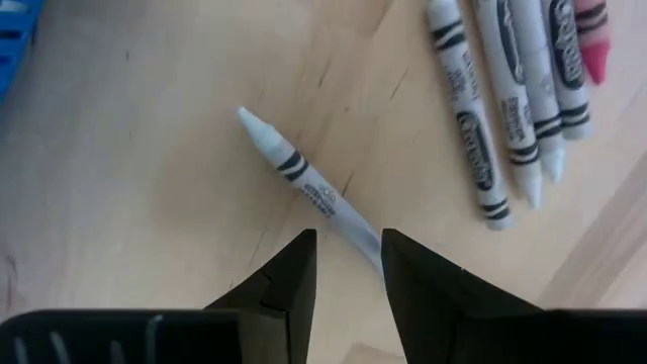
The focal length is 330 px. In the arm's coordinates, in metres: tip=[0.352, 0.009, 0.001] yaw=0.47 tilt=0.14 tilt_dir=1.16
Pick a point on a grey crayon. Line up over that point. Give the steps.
Grey crayon: pixel (307, 183)
Spot straight below the gripper: (350, 232)
Error right in the image ≈ -0.015 m
Error up in the image ≈ 0.018 m
Image right, in the arm's axes = (cos(yaw), sin(yaw)) = (cos(0.47), sin(0.47)) = (0.892, 0.453)
Image up, in the arm's axes = (-sin(yaw), cos(yaw)) = (-0.453, 0.892)
Move = error right × image right + error up × image up = -0.015 × (0.892, 0.453) + 0.018 × (-0.453, 0.892) = (-0.022, 0.009) m
Target = tip + move = (0.352, 0.009) + (-0.022, 0.009) = (0.330, 0.018) m
Distance to move = √((-0.022)² + 0.009²) = 0.024 m
Lined up before the move (within 0.02 m)? 0.024 ≥ 0.02, so no
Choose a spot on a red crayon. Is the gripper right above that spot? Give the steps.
Red crayon: pixel (591, 40)
Spot straight below the gripper: (350, 232)
Error right in the image ≈ 0.073 m
Error up in the image ≈ 0.062 m
Image right, in the arm's axes = (cos(yaw), sin(yaw)) = (cos(0.47), sin(0.47)) = (0.892, 0.453)
Image up, in the arm's axes = (-sin(yaw), cos(yaw)) = (-0.453, 0.892)
Move = error right × image right + error up × image up = 0.073 × (0.892, 0.453) + 0.062 × (-0.453, 0.892) = (0.037, 0.088) m
Target = tip + move = (0.352, 0.009) + (0.037, 0.088) = (0.389, 0.097) m
Distance to move = √(0.037² + 0.088²) = 0.095 m
Lined up (within 0.02 m)? 0.095 ≥ 0.02, so no
